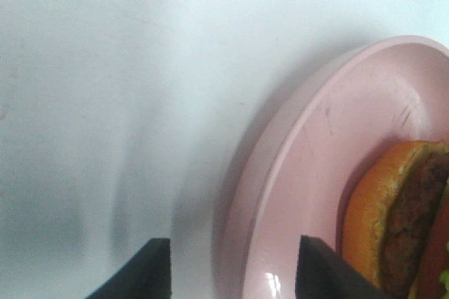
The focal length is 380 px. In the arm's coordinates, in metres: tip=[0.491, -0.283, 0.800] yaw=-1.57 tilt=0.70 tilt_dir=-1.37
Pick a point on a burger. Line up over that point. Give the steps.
Burger: pixel (416, 227)
Where the gripper would land: (175, 232)
Offset right in the picture ≈ 0.100 m
Offset up in the picture ≈ -0.008 m
Picture right, in the arm's axes = (cos(yaw), sin(yaw)) = (cos(-1.57), sin(-1.57)) = (0.001, -1.000)
Picture up, in the arm's axes = (-sin(yaw), cos(yaw)) = (1.000, 0.001)
Move = offset right * picture right + offset up * picture up = 0.100 * (0.001, -1.000) + (-0.008) * (1.000, 0.001) = (-0.008, -0.100) m
Goal = tip + move = (0.491, -0.283) + (-0.008, -0.100) = (0.483, -0.383) m
Length of the move = sqrt((-0.008)^2 + (-0.100)^2) = 0.100 m
Already lined up (within 0.02 m)? 0.100 >= 0.02, so no
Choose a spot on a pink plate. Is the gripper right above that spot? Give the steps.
Pink plate: pixel (309, 174)
Where the gripper would land: (175, 232)
Offset right in the picture ≈ 0.077 m
Offset up in the picture ≈ 0.012 m
Picture right, in the arm's axes = (cos(yaw), sin(yaw)) = (cos(-1.57), sin(-1.57)) = (0.001, -1.000)
Picture up, in the arm's axes = (-sin(yaw), cos(yaw)) = (1.000, 0.001)
Move = offset right * picture right + offset up * picture up = 0.077 * (0.001, -1.000) + 0.012 * (1.000, 0.001) = (0.012, -0.077) m
Goal = tip + move = (0.491, -0.283) + (0.012, -0.077) = (0.503, -0.360) m
Length of the move = sqrt(0.012^2 + (-0.077)^2) = 0.078 m
Lined up (within 0.02 m)? 0.078 >= 0.02, so no
